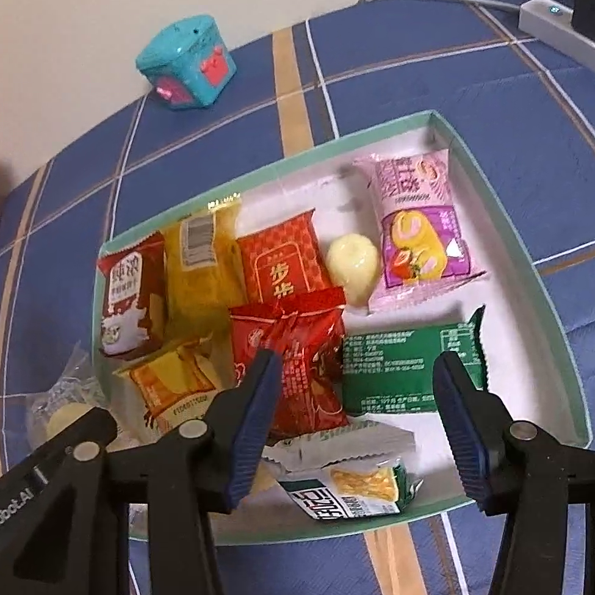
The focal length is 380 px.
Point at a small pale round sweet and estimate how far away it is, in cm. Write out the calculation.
Position in the image: (353, 266)
Endpoints: (325, 263), (378, 279)
Apparent size = √((378 − 325)² + (279 − 263)²) = 55 px
Actual size ≈ 2.9 cm
Distance from the camera = focal length × actual size / apparent size = 380 × 2.9 / 55 = 20.0 cm
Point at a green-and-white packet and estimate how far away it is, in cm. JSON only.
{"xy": [345, 486], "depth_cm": 13.5}
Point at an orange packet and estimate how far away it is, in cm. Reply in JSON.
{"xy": [174, 382], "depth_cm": 16.8}
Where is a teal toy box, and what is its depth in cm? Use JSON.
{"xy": [187, 64], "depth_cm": 30.8}
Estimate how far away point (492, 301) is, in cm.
20.4
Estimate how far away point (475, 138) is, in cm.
25.8
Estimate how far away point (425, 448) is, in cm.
17.8
